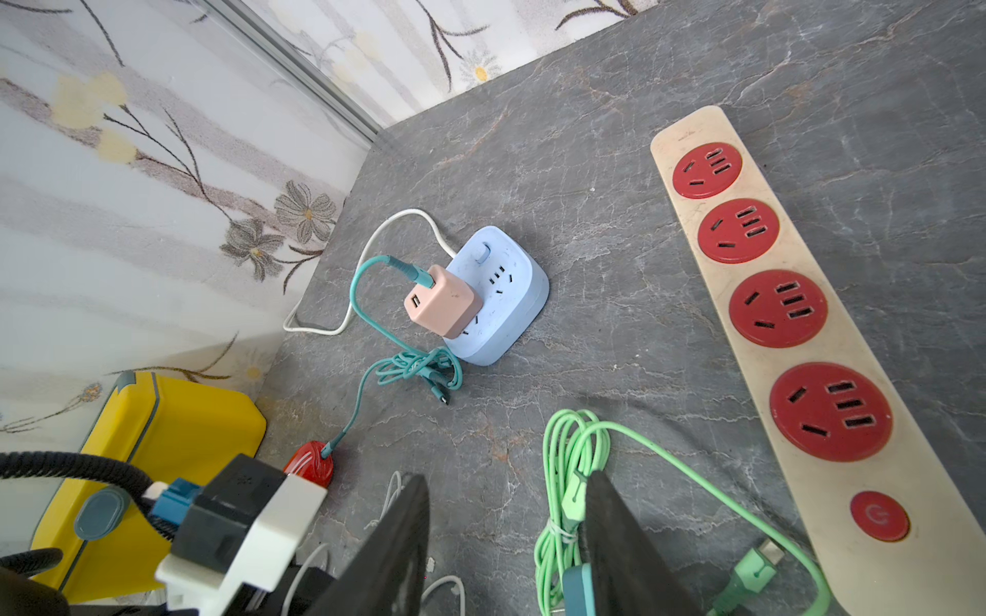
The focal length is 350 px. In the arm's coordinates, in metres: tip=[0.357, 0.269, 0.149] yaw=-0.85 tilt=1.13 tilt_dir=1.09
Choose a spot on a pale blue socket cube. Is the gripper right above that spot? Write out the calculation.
Pale blue socket cube: pixel (508, 298)
Where the gripper would land: (655, 510)
Offset right in the picture ≈ -0.072 m
Offset up in the picture ≈ 0.134 m
Picture right, in the arm's axes = (cos(yaw), sin(yaw)) = (cos(-0.85), sin(-0.85)) = (0.660, -0.751)
Picture up, in the arm's axes = (-sin(yaw), cos(yaw)) = (0.751, 0.660)
Move = offset right * picture right + offset up * picture up = -0.072 * (0.660, -0.751) + 0.134 * (0.751, 0.660) = (0.053, 0.143) m
Goal = tip + move = (0.357, 0.269) + (0.053, 0.143) = (0.410, 0.412) m
Length of the move = sqrt(0.053^2 + 0.143^2) = 0.153 m
Lined up (within 0.02 m)? 0.153 >= 0.02, so no
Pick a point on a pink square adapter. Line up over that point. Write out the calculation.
Pink square adapter: pixel (442, 303)
Where the gripper would land: (655, 510)
Offset right in the picture ≈ -0.104 m
Offset up in the picture ≈ 0.123 m
Picture right, in the arm's axes = (cos(yaw), sin(yaw)) = (cos(-0.85), sin(-0.85)) = (0.660, -0.751)
Picture up, in the arm's axes = (-sin(yaw), cos(yaw)) = (0.751, 0.660)
Move = offset right * picture right + offset up * picture up = -0.104 * (0.660, -0.751) + 0.123 * (0.751, 0.660) = (0.024, 0.159) m
Goal = tip + move = (0.357, 0.269) + (0.024, 0.159) = (0.381, 0.428) m
Length of the move = sqrt(0.024^2 + 0.159^2) = 0.161 m
Lined up before the move (within 0.02 m)? 0.161 >= 0.02, so no
